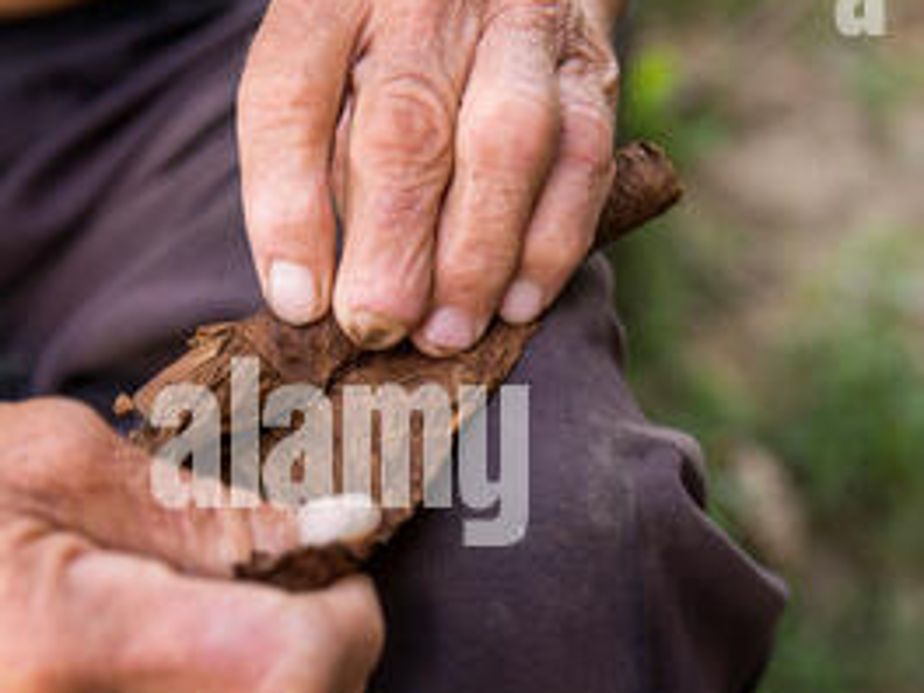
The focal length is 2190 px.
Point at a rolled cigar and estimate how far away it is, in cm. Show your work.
Location: (369, 369)
Opposite edges: (145, 446), (677, 194)
Size in pixels = √((677 − 145)² + (446 − 194)²) = 589 px
Real size ≈ 13.5 cm
Depth = focal length × real size ÷ size in pixels = 2190 × 13.5 ÷ 589 = 50.2 cm
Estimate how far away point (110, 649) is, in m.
0.442
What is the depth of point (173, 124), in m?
0.612
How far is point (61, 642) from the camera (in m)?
0.440
